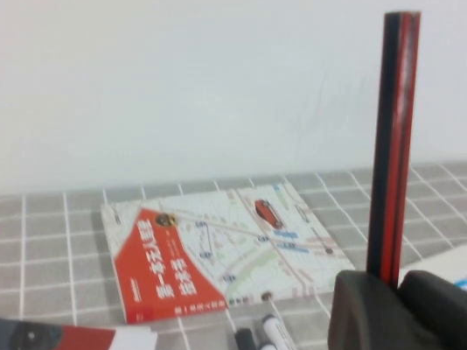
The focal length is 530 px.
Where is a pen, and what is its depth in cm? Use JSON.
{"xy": [393, 150], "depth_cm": 10.4}
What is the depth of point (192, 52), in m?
0.602
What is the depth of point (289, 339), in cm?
48.0
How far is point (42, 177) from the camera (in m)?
0.659
